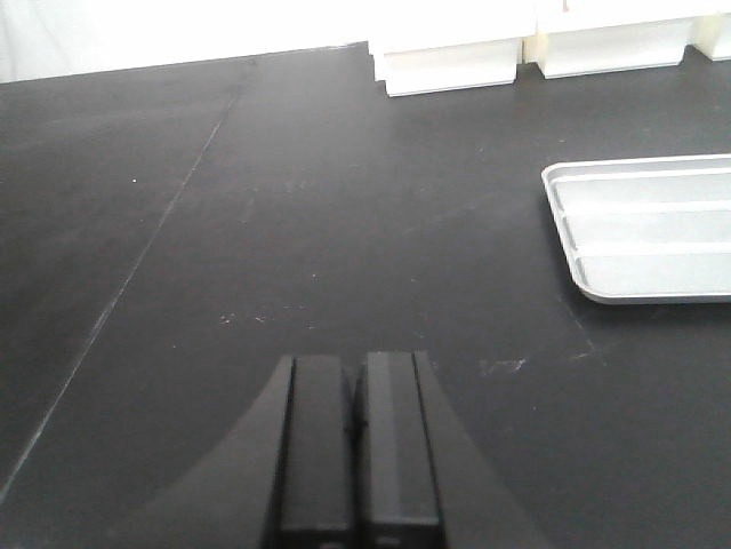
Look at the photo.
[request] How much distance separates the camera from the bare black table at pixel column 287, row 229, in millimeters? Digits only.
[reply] 406
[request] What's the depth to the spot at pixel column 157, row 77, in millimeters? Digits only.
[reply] 753
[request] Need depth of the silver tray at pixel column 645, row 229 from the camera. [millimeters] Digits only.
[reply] 347
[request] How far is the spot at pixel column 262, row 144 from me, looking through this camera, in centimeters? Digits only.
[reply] 53.1
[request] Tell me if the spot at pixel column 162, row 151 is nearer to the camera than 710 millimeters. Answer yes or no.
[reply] yes
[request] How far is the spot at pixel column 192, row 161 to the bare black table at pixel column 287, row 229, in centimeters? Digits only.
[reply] 16.9
